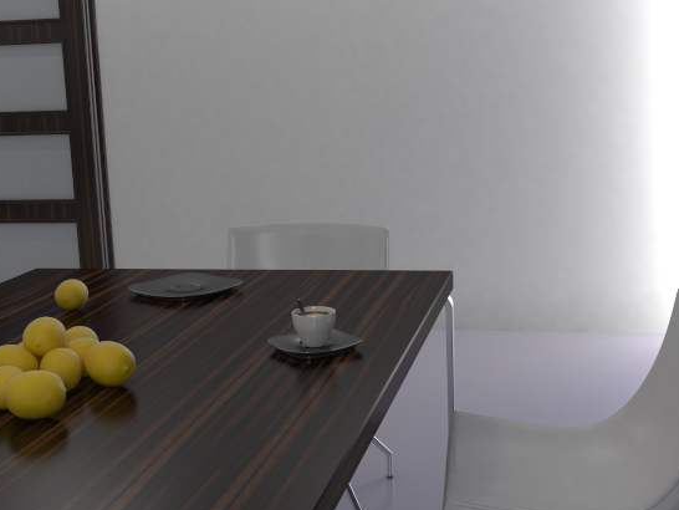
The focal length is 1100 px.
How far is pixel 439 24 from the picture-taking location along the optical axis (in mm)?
5009

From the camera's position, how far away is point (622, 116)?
4.91m

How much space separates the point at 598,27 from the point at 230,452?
379 cm

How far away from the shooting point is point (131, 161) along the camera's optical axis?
5450 millimetres

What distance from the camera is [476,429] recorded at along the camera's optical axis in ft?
7.92

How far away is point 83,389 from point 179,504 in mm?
547

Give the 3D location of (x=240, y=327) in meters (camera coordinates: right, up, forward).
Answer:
(-0.20, -0.15, 2.23)

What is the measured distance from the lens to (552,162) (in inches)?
197

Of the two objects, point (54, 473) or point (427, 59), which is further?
point (427, 59)

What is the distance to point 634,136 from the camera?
4917 mm

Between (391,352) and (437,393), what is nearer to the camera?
(391,352)

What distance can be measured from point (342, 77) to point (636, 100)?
4.36 feet

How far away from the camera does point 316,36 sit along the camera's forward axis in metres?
5.14

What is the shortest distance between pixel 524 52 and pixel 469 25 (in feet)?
0.90

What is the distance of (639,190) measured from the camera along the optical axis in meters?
4.96

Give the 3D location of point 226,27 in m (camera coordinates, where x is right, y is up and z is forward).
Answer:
(-0.53, 1.07, 5.22)

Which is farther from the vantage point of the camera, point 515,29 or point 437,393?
point 515,29

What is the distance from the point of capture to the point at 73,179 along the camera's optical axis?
555 centimetres

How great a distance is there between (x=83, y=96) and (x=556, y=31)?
231 cm

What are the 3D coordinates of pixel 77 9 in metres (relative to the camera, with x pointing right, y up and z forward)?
(-1.28, 1.20, 5.38)

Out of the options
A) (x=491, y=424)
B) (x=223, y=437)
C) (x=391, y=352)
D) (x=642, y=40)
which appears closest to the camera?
(x=223, y=437)

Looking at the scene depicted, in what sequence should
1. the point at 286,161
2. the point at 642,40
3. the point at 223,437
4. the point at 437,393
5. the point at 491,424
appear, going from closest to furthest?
the point at 223,437 → the point at 491,424 → the point at 437,393 → the point at 642,40 → the point at 286,161

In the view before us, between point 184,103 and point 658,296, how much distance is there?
240 cm
